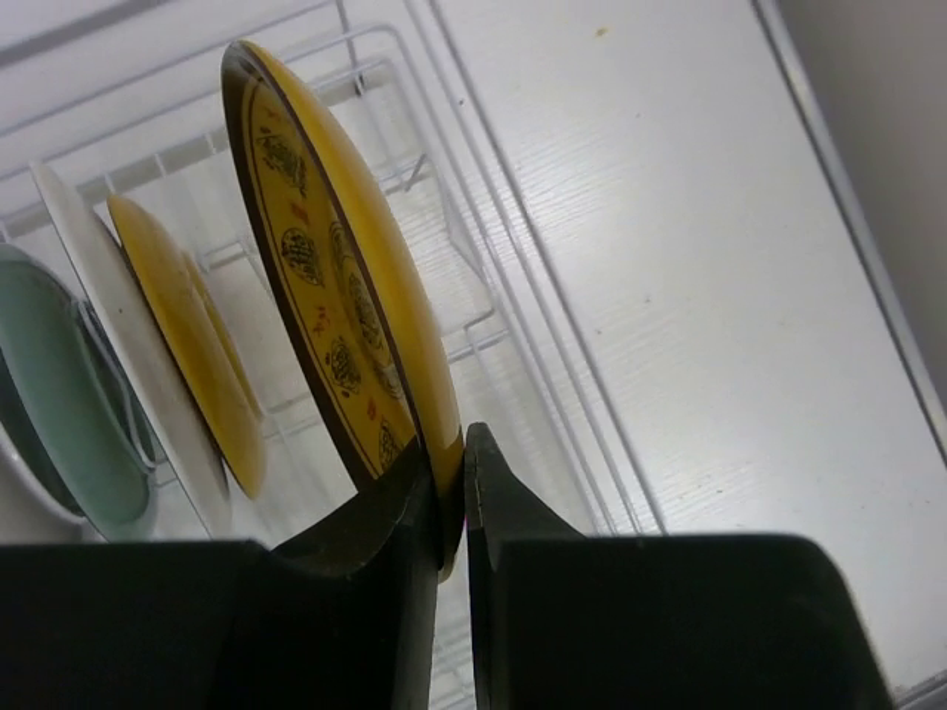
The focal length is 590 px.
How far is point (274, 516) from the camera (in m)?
0.354
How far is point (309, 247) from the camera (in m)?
0.186
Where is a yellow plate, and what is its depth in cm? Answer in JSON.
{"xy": [188, 332], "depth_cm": 21.3}
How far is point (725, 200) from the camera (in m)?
0.370
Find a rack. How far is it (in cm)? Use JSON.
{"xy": [389, 73], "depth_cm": 34.8}
